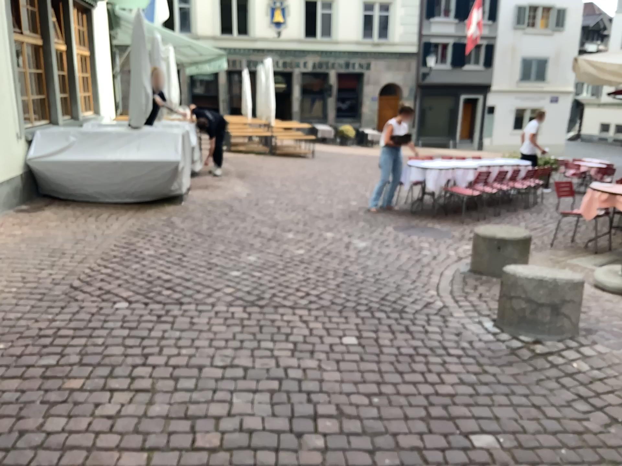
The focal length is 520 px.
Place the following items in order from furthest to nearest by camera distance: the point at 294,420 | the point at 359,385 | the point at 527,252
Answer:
the point at 527,252 > the point at 359,385 > the point at 294,420

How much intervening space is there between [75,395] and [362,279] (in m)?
2.56

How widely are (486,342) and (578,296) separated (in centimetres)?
63

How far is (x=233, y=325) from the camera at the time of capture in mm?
3283

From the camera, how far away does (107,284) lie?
3.87 metres

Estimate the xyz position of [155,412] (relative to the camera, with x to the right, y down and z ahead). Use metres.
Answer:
(-0.66, 0.79, 2.30)

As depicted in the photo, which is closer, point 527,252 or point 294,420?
point 294,420

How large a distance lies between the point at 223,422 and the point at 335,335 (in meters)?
1.15

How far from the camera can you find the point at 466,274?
4.79 meters

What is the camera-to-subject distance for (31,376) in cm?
257

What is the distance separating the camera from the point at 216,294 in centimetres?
382

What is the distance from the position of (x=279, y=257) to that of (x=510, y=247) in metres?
2.09

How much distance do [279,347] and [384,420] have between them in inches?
34.0

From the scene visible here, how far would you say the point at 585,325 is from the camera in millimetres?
3531

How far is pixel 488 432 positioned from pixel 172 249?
133 inches

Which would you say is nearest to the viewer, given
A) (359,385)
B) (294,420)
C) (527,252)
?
(294,420)

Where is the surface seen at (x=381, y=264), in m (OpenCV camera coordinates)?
(0.71, 0.29, 4.90)

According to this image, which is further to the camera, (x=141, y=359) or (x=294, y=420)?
(x=141, y=359)

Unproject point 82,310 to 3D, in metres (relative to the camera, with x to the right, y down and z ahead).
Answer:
(-1.44, 0.50, 3.36)

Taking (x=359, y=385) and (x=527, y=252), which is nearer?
(x=359, y=385)

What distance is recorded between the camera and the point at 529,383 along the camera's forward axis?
2.73 meters

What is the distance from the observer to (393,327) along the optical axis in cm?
342

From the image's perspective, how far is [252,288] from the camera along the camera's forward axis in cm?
398
